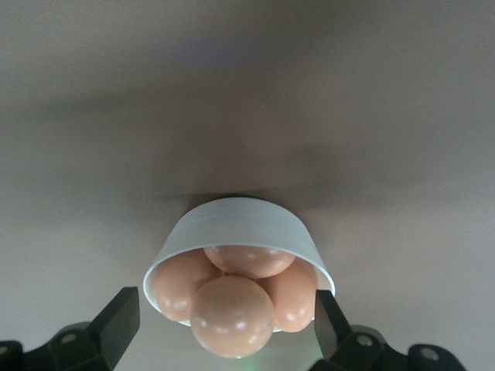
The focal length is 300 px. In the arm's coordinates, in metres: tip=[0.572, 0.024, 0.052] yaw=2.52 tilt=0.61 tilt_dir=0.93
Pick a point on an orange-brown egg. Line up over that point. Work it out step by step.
Orange-brown egg: pixel (233, 317)
Going straight down, the gripper lands at: (229, 295)
Error right in the picture: about 0.002 m
Error up in the picture: about 0.000 m
Picture right, in the arm's axes = (cos(yaw), sin(yaw)) = (cos(2.52), sin(2.52)) = (-0.813, 0.582)
Picture up, in the arm's axes = (-sin(yaw), cos(yaw)) = (-0.582, -0.813)
Move = error right * picture right + error up * picture up = 0.002 * (-0.813, 0.582) + 0.000 * (-0.582, -0.813) = (-0.002, 0.001) m
New position = tip + move = (0.572, 0.024) + (-0.002, 0.001) = (0.570, 0.025) m
Length of the move = sqrt((-0.002)^2 + 0.001^2) = 0.002 m
Already lined up (within 0.02 m)? 0.002 < 0.02, so yes
